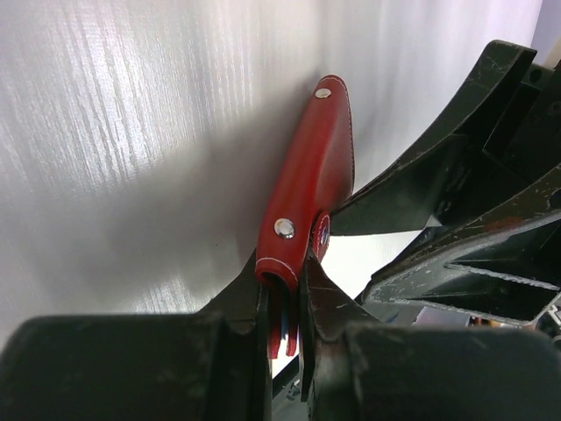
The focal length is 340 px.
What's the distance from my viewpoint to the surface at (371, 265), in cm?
27.7
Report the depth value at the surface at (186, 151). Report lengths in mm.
119
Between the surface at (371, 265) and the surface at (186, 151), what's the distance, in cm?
20.0
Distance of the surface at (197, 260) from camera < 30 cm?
yes
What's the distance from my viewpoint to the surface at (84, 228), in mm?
100
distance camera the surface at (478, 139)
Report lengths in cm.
16.8
